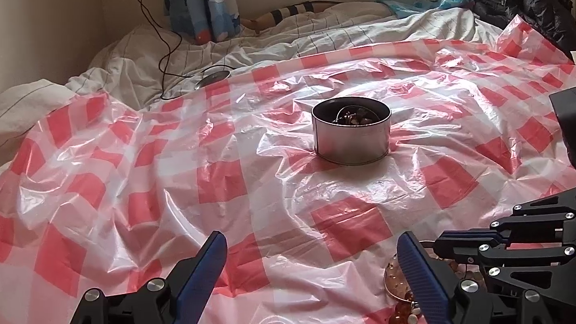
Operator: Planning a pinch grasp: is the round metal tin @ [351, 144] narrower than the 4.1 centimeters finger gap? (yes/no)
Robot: no
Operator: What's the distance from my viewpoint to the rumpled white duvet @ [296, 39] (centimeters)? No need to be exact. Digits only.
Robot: 73
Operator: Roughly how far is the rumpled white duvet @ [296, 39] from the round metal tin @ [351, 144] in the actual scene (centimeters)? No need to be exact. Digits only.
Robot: 61
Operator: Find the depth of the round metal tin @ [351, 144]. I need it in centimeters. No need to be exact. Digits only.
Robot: 27
